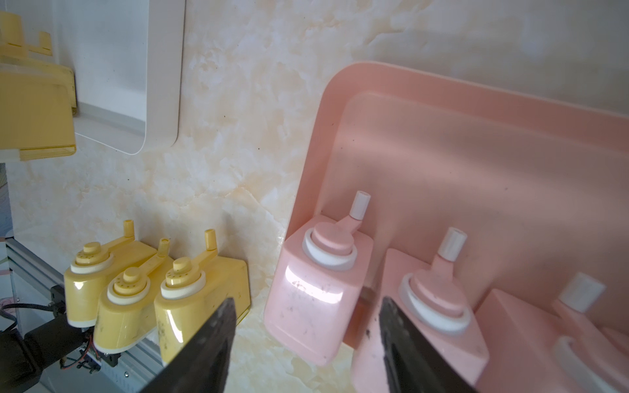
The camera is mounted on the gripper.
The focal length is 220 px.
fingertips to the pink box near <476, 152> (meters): 0.15
